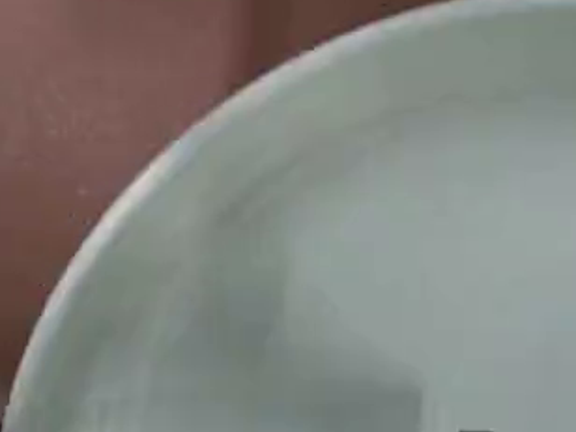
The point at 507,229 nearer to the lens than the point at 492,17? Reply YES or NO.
NO.

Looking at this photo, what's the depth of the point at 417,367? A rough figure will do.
Roughly 6 inches.

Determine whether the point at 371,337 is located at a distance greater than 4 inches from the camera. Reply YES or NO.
YES.

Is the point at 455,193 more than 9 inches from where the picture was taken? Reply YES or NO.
NO.

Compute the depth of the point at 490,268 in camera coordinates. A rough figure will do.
About 6 inches from the camera.

